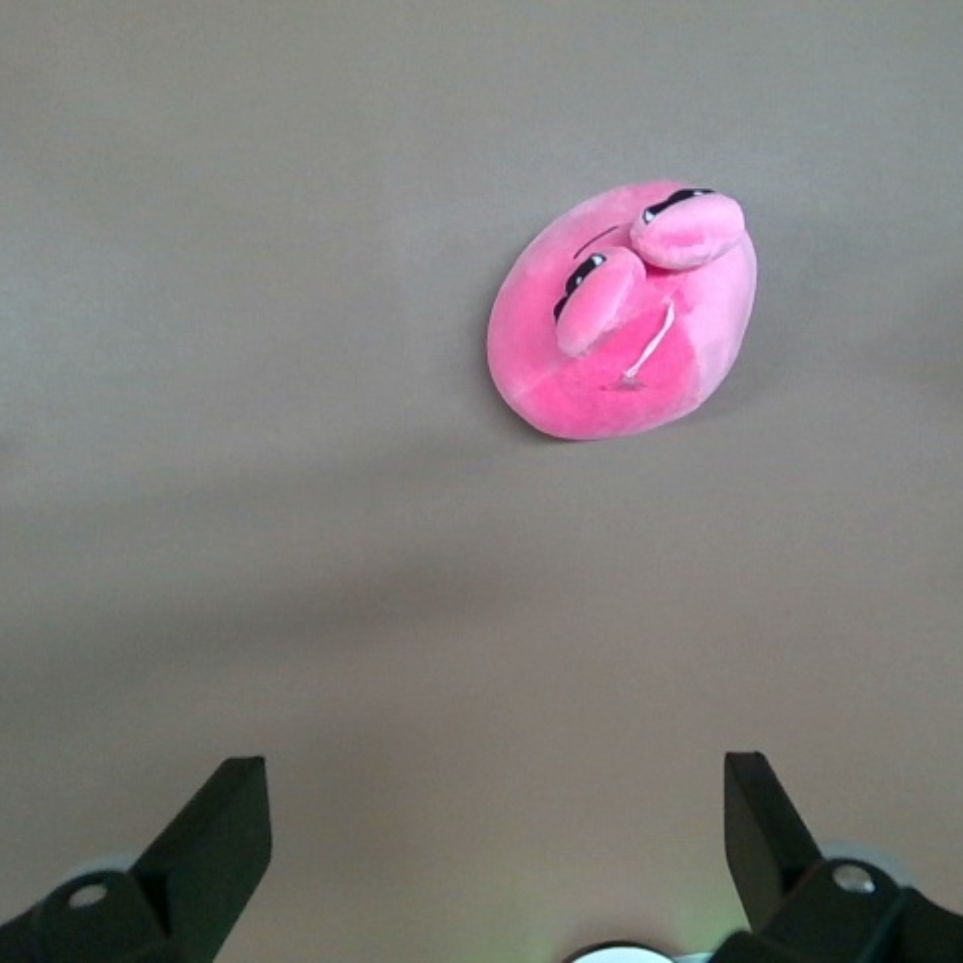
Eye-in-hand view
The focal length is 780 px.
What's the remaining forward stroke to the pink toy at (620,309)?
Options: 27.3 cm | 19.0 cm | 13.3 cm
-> 27.3 cm
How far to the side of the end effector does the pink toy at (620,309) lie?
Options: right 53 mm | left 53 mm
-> right 53 mm
